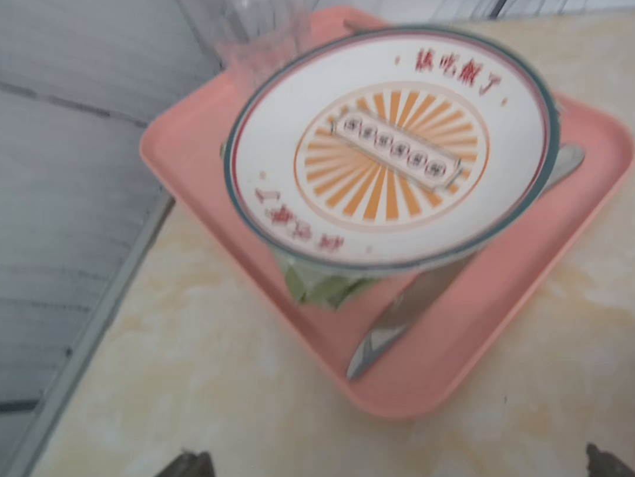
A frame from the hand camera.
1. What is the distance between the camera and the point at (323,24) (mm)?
367 mm
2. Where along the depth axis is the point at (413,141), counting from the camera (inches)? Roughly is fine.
9 in
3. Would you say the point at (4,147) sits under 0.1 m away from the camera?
no
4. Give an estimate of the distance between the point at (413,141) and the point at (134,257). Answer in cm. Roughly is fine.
21 cm
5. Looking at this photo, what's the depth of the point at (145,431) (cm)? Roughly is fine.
21 cm
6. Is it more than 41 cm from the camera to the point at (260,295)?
no
